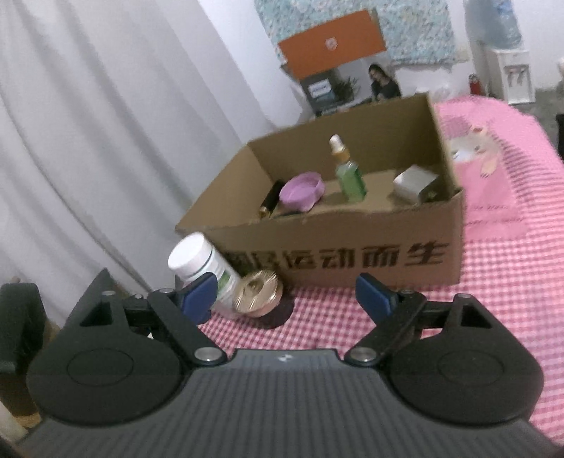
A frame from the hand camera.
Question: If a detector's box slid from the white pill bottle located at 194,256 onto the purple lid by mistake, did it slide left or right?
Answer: right

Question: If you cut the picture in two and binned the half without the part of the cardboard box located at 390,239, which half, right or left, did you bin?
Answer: left

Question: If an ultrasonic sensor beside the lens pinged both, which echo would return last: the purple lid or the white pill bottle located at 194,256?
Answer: the purple lid

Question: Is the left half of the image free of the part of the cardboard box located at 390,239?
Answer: yes

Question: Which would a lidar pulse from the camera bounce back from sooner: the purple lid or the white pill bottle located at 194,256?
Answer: the white pill bottle

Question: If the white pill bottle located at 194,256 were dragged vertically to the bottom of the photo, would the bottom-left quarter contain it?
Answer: yes

